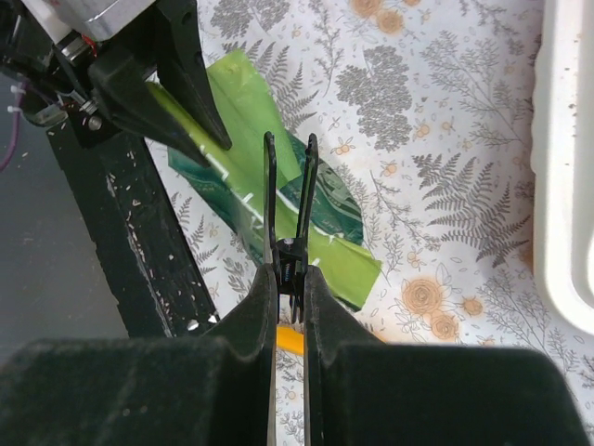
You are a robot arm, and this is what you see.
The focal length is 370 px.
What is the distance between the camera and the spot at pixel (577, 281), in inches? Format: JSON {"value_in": 11}
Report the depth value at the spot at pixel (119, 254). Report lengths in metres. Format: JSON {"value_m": 0.48}
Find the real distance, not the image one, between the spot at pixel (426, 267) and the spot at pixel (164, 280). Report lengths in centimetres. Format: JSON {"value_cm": 33}
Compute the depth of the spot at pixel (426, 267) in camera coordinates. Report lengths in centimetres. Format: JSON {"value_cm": 42}
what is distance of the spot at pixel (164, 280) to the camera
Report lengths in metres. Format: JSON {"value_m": 0.47}
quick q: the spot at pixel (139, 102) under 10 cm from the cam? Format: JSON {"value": false}
